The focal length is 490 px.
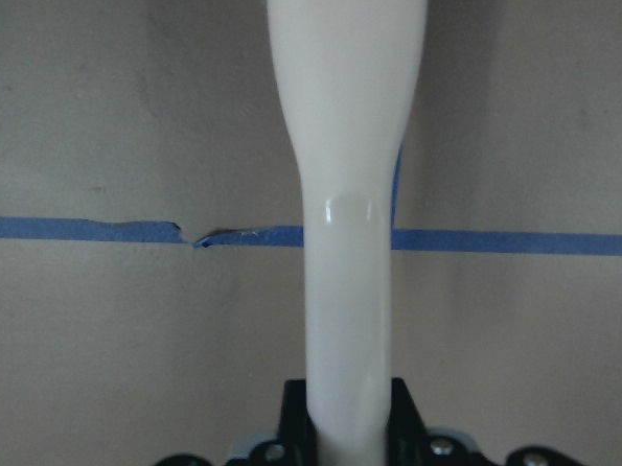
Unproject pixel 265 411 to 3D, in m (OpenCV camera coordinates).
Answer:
(-0.023, 0.091, 0.246)

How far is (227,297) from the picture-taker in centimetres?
21.6

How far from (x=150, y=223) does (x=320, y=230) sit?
0.329 feet

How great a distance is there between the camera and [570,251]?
0.205 metres

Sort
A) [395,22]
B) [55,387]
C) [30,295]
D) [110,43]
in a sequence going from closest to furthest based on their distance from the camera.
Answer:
[395,22] → [110,43] → [30,295] → [55,387]

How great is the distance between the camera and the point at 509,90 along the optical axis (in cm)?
17.6

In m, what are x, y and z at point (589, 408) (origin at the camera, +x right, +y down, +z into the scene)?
(0.141, 0.089, 0.245)

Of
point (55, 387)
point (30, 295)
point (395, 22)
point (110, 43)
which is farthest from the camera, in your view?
point (55, 387)

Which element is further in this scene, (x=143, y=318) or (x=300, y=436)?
(x=143, y=318)

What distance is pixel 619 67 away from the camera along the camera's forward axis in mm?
173

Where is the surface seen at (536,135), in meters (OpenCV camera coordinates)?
(0.085, -0.037, 0.184)

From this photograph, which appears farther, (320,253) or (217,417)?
(217,417)

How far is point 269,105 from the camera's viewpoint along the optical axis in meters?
0.179

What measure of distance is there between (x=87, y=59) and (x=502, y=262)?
0.595ft

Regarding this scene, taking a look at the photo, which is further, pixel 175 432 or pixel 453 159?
pixel 175 432

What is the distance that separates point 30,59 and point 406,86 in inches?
5.33

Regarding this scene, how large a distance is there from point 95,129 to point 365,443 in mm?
146

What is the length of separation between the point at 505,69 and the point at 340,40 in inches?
3.32

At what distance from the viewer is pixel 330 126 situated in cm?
12.2

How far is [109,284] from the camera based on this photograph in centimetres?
21.3

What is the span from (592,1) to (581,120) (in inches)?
1.60

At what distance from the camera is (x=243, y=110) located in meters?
0.180

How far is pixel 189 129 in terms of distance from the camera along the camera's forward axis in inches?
7.21
